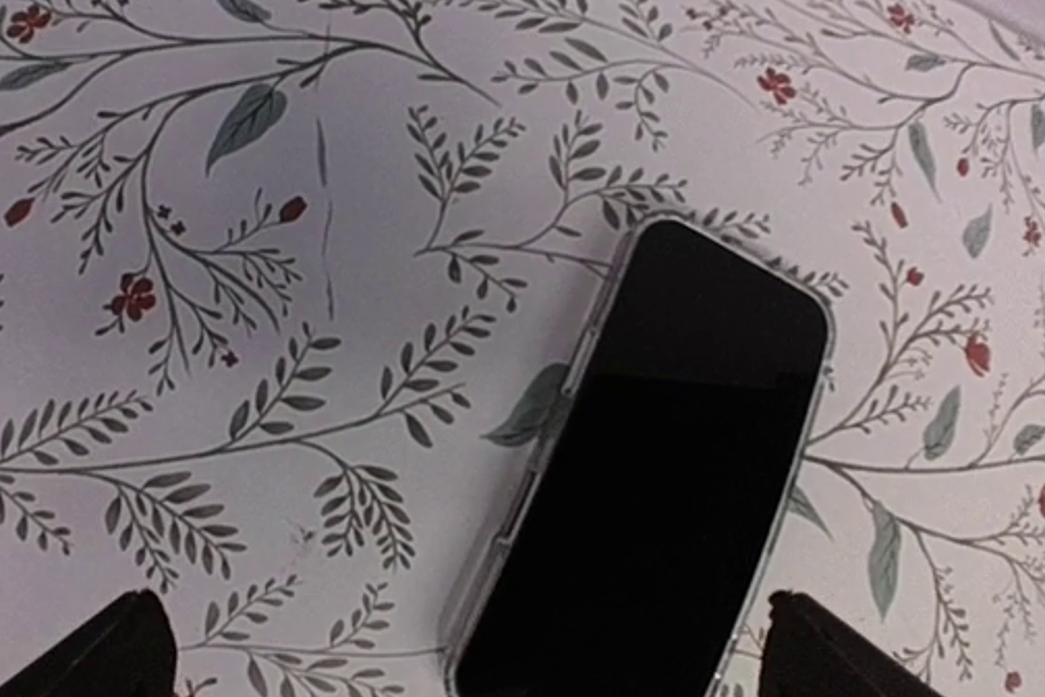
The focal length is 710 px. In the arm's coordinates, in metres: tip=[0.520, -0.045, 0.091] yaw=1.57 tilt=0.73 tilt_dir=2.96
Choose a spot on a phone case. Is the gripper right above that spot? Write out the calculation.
Phone case: pixel (484, 565)
Where the gripper would land: (415, 570)
Error right in the image ≈ 0.019 m
Error up in the image ≈ 0.001 m
Image right, in the arm's axes = (cos(yaw), sin(yaw)) = (cos(1.57), sin(1.57)) = (0.001, 1.000)
Image up, in the arm's axes = (-sin(yaw), cos(yaw)) = (-1.000, 0.001)
Move = error right × image right + error up × image up = 0.019 × (0.001, 1.000) + 0.001 × (-1.000, 0.001) = (-0.001, 0.019) m
Target = tip + move = (0.520, -0.045) + (-0.001, 0.019) = (0.519, -0.026) m
Length of the move = √((-0.001)² + 0.019²) = 0.019 m
Lined up (within 0.02 m)? 0.019 < 0.02, so yes
